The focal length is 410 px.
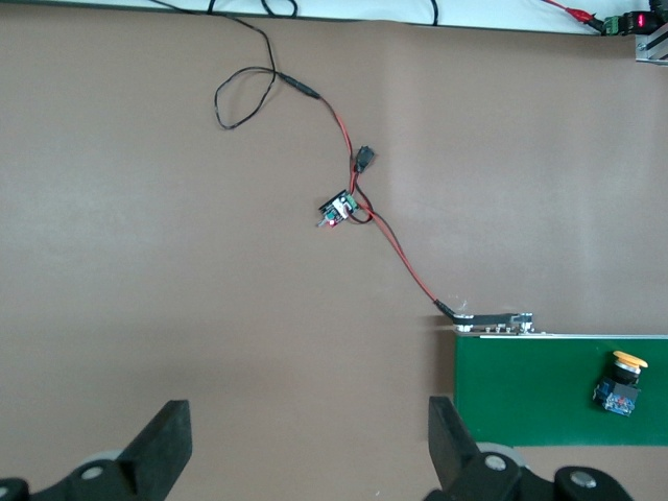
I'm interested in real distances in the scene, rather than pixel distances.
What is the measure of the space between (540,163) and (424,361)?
0.35m

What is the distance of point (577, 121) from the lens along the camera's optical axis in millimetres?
621

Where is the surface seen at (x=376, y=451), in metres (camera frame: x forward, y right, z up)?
(0.605, 0.058, -0.295)

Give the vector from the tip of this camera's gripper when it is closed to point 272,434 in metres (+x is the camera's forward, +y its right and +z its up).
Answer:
(0.434, -0.086, -0.205)

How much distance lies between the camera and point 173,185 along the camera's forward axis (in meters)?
0.60

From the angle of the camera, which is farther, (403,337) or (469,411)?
(403,337)

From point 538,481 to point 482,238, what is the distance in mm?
542

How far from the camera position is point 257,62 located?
23.66 inches

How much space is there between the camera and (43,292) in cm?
58.6

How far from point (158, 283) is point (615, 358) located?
65.6 cm

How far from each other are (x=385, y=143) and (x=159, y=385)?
0.49 m

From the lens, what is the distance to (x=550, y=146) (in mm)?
619

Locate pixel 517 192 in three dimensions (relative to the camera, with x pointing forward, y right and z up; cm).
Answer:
(61.6, 27.5, 9.6)

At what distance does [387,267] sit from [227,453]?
365mm

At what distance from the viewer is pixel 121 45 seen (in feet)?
1.94

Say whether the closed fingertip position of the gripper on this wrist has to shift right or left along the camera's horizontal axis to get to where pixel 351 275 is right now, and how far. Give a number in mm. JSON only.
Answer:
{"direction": "right", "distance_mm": 31}

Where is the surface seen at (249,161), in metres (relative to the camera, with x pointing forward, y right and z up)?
(0.601, -0.130, 0.139)

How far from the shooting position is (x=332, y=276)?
60.5 centimetres

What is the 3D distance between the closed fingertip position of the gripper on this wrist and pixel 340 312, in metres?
0.44

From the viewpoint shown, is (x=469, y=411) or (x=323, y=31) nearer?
(x=469, y=411)

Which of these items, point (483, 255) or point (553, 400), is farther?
point (483, 255)

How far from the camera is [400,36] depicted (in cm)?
61.1

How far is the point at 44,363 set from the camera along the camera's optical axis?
23.05 inches

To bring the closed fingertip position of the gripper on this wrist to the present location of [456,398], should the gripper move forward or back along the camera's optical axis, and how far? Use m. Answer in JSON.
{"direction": "forward", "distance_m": 0.381}

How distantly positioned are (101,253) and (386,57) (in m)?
0.52
